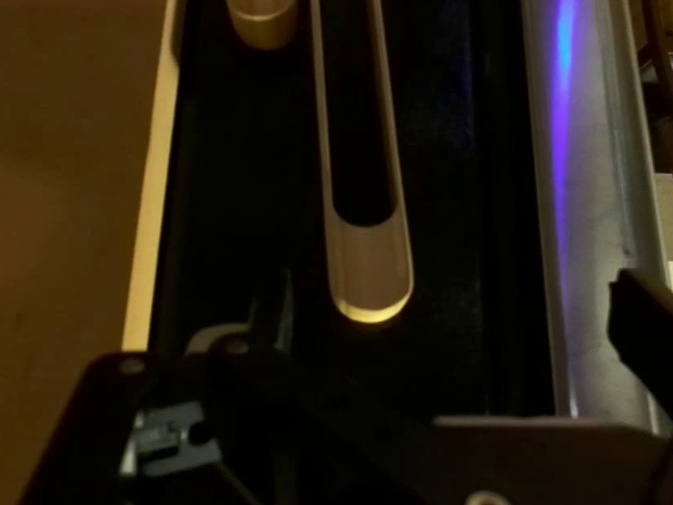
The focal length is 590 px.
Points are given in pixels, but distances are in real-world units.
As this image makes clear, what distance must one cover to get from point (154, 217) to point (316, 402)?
0.379 feet

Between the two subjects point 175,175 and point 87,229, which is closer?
point 87,229

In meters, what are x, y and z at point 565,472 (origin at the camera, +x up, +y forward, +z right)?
(-0.032, 0.086, 0.033)

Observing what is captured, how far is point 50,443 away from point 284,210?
0.12 meters

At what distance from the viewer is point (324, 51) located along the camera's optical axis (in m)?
0.22

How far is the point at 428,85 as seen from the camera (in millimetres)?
223

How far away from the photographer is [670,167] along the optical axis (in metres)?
1.74

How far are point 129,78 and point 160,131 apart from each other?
0.02 meters

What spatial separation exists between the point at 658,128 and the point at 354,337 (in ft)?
6.42

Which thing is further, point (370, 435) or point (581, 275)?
point (581, 275)

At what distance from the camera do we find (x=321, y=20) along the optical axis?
0.22 meters

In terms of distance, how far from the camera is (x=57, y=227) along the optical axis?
177mm

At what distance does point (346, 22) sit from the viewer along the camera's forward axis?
22.5 centimetres

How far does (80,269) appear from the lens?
17.3cm

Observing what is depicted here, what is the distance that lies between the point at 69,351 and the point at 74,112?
0.08 m

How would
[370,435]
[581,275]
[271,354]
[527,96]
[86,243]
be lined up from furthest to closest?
1. [527,96]
2. [581,275]
3. [86,243]
4. [271,354]
5. [370,435]

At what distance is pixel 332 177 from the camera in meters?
0.20

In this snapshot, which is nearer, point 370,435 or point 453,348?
point 370,435

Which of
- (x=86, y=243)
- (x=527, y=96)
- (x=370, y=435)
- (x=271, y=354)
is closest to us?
(x=370, y=435)

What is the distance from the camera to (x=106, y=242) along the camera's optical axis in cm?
17.6

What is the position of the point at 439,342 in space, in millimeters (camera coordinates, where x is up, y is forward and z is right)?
(-29, 191, 33)

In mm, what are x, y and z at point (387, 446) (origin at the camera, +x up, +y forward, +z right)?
(-27, 82, 7)

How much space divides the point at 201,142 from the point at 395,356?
9.8 centimetres
